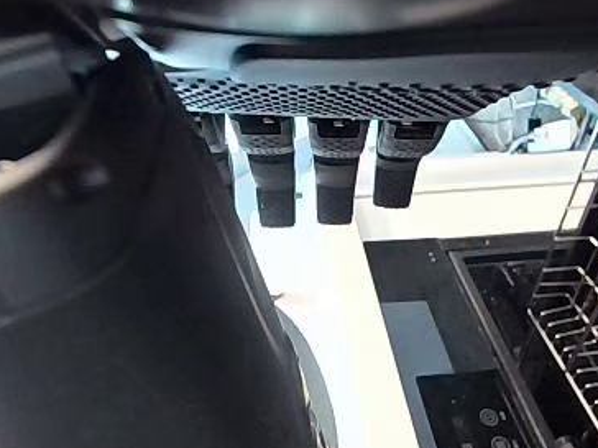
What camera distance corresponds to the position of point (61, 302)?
5.3 centimetres

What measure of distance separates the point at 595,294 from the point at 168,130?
0.597m

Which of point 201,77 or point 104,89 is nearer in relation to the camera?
point 104,89

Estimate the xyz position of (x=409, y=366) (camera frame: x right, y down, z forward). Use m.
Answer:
(0.102, 0.130, 0.462)

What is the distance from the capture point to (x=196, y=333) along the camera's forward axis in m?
0.064

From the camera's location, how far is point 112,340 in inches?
2.25

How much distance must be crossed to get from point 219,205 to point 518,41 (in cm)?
4.4

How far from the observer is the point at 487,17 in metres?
0.052

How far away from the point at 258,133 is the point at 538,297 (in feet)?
1.641

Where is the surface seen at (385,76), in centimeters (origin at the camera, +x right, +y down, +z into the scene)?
(1.2, -2.0, 6.5)

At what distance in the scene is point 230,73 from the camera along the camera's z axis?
0.066 m

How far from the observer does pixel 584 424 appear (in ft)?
1.503

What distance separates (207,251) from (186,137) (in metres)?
0.015

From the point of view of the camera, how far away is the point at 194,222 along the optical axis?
0.064 meters

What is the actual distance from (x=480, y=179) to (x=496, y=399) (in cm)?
33.0

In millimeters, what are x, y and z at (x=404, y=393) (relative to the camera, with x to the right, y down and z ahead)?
(92, 146, 441)

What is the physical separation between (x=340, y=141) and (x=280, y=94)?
0.209 feet

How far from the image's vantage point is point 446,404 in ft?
1.444

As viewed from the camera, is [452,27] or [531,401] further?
[531,401]

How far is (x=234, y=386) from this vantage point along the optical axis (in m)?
0.070

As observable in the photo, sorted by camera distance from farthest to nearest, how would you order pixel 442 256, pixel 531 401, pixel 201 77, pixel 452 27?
pixel 442 256 → pixel 531 401 → pixel 201 77 → pixel 452 27

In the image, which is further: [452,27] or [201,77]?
[201,77]

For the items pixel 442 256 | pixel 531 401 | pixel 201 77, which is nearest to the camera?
pixel 201 77
